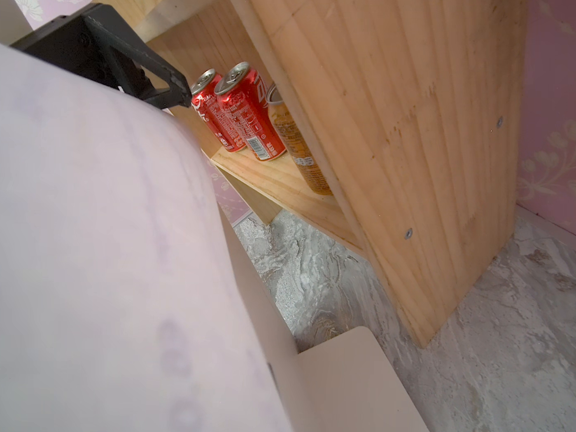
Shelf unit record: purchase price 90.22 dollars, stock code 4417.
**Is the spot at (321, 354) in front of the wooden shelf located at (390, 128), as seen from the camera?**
no

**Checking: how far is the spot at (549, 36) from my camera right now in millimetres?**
286 mm

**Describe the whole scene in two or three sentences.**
A tilted view shows a light wooden shelf unit holding drink cans, standing on a grey and white marbled floor. A large pale surface fills much of the left side, with a black object at the upper left. Pink patterned wall covering is visible at the right.

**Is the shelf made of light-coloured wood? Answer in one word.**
Yes

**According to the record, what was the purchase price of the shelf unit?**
90.22 dollars

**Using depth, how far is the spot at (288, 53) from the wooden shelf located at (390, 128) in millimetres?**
92 mm

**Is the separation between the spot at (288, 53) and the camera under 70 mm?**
no

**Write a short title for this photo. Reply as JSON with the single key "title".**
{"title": "Drink Cans on a Wooden Shelf"}

